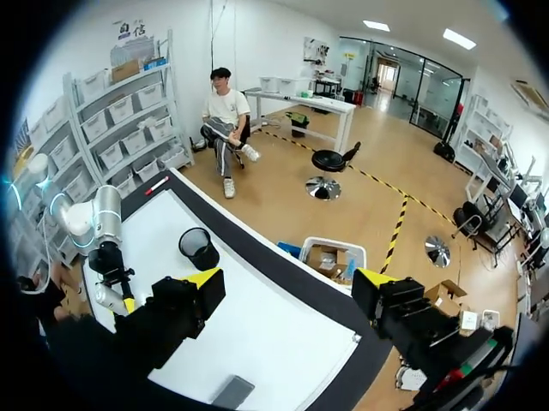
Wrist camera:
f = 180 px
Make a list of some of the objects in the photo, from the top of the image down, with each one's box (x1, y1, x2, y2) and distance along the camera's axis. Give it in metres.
- white plastic bin: [260, 77, 279, 92]; 1.970 m
- white plastic bin: [137, 82, 162, 109]; 1.189 m
- white table: [245, 91, 355, 153]; 1.684 m
- white plastic bin: [149, 116, 172, 141]; 1.509 m
- black office chair: [305, 142, 361, 200]; 1.845 m
- white plastic bin: [133, 156, 160, 182]; 1.587 m
- cardboard box: [306, 245, 348, 278]; 0.996 m

